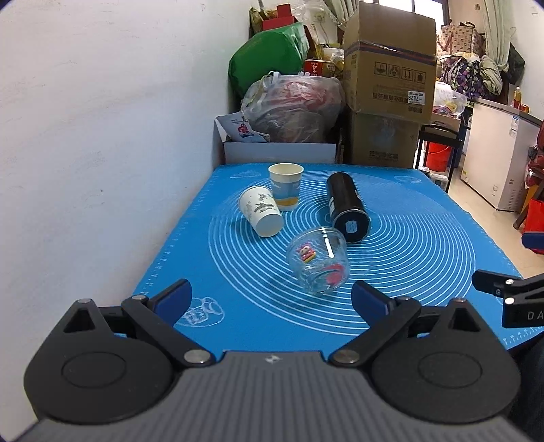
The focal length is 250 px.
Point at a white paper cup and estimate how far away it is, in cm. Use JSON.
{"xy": [257, 206], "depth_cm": 42.6}
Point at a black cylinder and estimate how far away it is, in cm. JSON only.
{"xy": [350, 218], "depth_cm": 39.3}
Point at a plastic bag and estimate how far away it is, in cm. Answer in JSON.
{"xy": [289, 108], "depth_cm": 76.0}
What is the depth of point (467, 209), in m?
1.433
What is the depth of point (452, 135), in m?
0.737
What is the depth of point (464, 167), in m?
1.840
